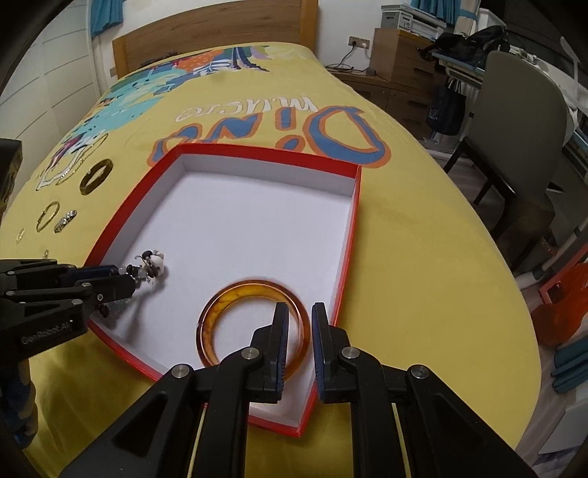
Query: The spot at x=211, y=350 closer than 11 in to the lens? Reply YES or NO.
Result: YES
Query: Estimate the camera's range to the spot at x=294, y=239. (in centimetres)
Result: 18.8
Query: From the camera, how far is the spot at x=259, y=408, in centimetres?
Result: 11.2
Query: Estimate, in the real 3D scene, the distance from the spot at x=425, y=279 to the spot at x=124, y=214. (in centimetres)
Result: 27.6
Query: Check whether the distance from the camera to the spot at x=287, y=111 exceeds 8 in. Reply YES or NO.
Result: YES
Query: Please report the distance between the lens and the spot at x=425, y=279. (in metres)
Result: 0.167
